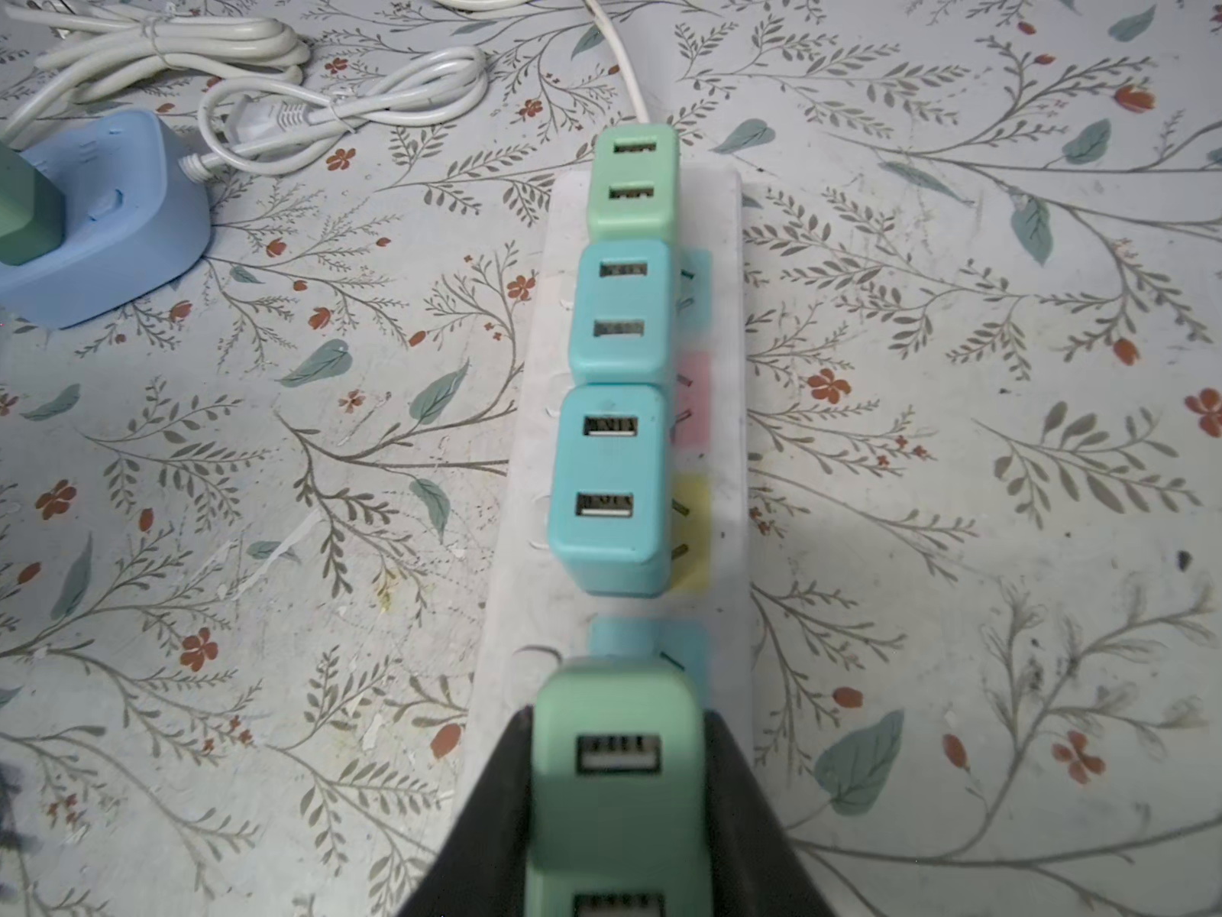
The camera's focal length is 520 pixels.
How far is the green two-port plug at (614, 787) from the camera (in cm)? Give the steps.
Actual size ≈ 2.5 cm
Endpoints: (531, 787), (706, 787)
Apparent size = 706 − 531 = 175 px
Depth = focal length × actual size ÷ apparent size = 520 × 2.5 ÷ 175 = 7.4 cm
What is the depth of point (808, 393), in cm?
19.9
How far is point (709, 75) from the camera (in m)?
0.27
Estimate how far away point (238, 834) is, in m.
0.17
